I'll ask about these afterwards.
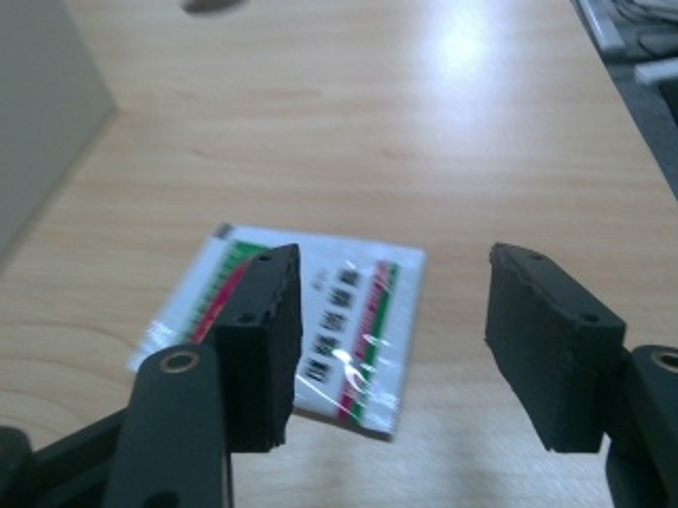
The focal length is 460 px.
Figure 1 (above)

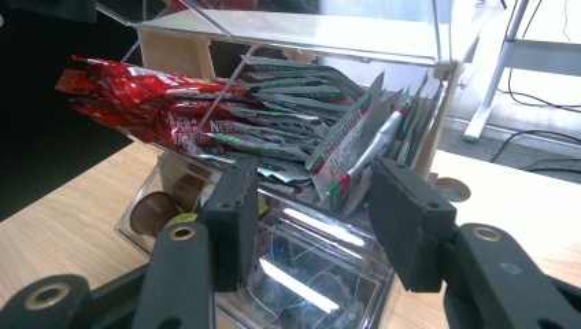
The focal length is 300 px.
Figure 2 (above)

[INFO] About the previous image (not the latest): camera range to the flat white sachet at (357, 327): 150mm
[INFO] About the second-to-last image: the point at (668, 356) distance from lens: 64mm
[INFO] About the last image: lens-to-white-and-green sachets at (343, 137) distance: 162mm
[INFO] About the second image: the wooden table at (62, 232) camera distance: 421mm
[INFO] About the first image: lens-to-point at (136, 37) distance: 321mm
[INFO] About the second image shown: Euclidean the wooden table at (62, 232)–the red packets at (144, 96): 366mm
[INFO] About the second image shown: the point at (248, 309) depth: 243mm
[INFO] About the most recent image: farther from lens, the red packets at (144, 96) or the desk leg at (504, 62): the desk leg
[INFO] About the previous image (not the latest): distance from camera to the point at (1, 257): 189mm
